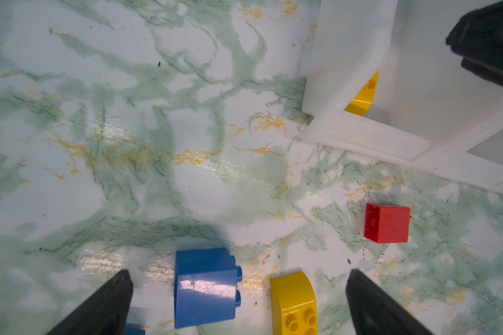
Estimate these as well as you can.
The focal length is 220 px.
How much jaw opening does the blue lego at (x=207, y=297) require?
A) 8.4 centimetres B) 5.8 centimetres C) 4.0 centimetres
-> C
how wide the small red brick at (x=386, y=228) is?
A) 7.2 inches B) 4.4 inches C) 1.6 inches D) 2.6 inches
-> C
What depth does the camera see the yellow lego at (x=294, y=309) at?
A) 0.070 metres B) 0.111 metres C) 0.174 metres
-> C
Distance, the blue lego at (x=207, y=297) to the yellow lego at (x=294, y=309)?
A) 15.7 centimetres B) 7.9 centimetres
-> B
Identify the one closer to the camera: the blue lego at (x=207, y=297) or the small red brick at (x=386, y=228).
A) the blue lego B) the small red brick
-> A
